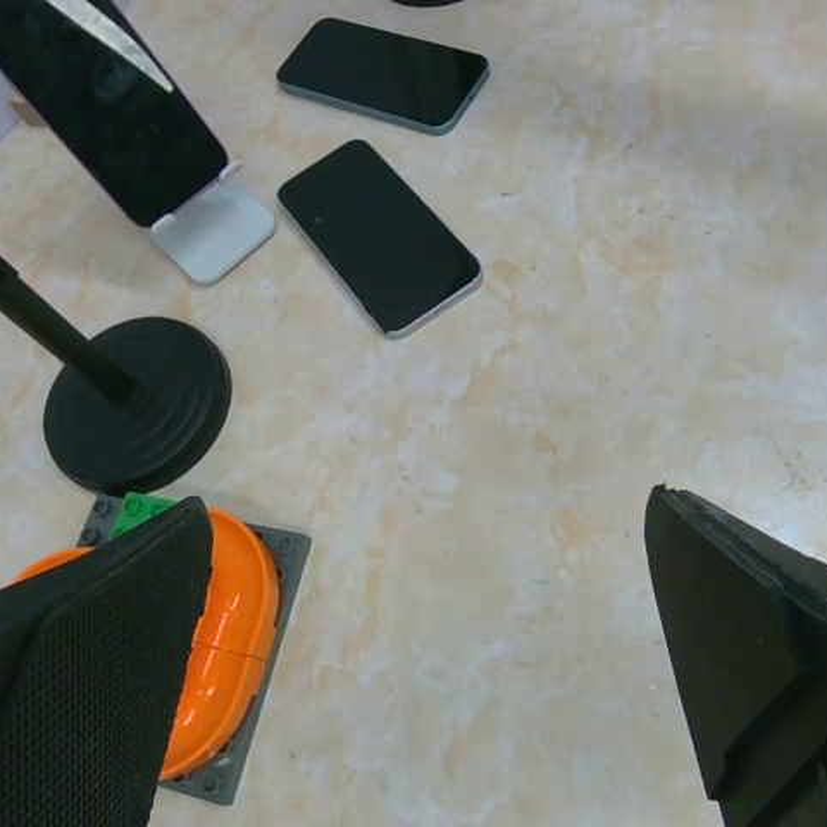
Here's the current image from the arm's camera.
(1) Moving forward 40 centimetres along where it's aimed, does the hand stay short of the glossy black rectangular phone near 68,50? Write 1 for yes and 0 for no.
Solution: 0
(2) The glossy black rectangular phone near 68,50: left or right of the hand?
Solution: Left, that's it.
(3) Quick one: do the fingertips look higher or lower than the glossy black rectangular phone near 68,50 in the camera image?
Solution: The fingertips are lower in the camera image.
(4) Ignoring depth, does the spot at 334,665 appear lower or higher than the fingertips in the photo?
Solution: In the photo, the spot at 334,665 appears lower than the fingertips.
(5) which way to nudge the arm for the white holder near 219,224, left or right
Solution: Should be left.
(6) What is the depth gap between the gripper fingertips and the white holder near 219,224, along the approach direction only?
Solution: It's 327 millimetres.
